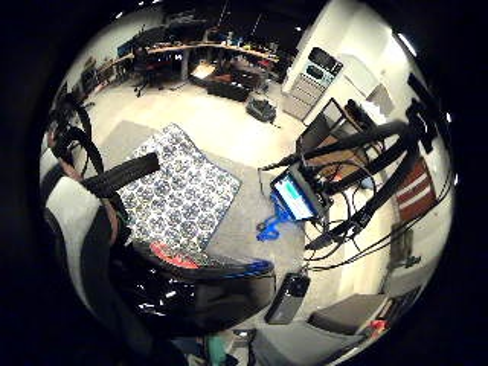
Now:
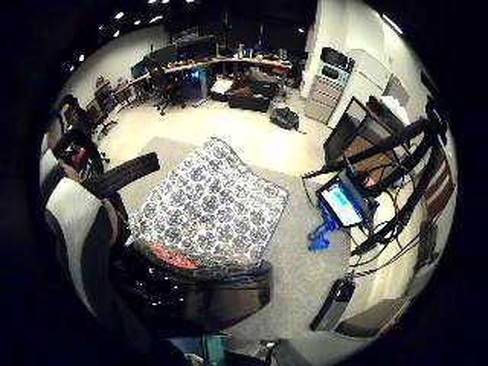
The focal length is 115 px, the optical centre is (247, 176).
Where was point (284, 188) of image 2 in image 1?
[237, 177]
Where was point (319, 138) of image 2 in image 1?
[293, 133]
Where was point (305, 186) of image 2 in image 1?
[260, 177]
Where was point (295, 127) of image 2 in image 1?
[270, 120]
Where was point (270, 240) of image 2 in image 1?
[217, 227]
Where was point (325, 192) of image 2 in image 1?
[278, 185]
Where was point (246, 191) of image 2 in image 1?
[198, 178]
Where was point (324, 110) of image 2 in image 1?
[301, 107]
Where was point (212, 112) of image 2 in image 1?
[189, 96]
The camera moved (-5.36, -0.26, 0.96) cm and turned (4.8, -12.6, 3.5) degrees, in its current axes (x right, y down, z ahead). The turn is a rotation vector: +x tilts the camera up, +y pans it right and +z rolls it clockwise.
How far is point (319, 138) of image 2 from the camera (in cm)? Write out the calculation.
Match in image 1: (293, 133)
Lens distortion: too large to triangulate
Depth ~ 128.8 cm
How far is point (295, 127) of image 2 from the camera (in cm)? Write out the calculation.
Match in image 1: (270, 120)
Lens distortion: too large to triangulate
Depth ~ 133.1 cm
